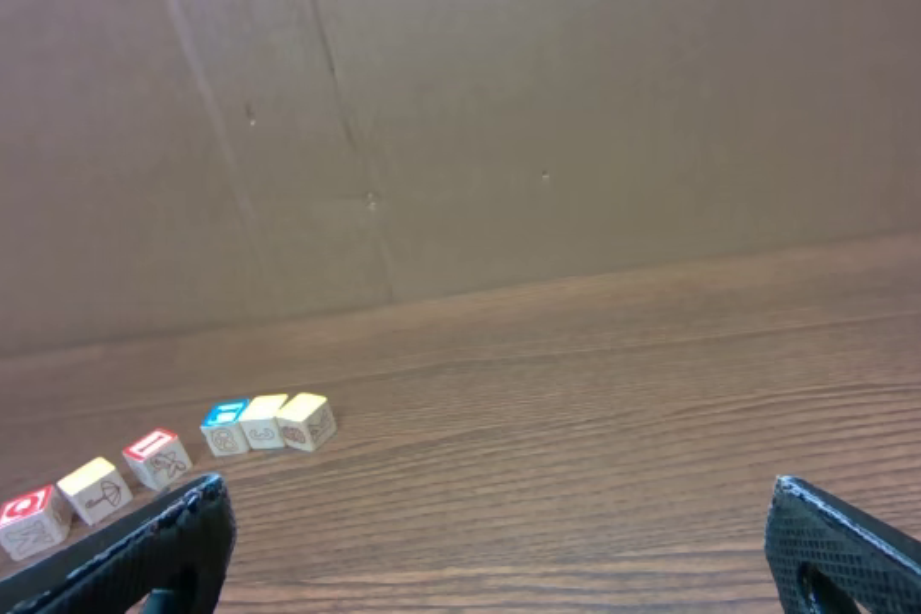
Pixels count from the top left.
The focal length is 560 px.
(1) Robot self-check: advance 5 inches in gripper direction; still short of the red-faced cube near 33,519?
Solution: yes
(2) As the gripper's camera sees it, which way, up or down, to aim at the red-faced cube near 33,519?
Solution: down
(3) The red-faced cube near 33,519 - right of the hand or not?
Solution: no
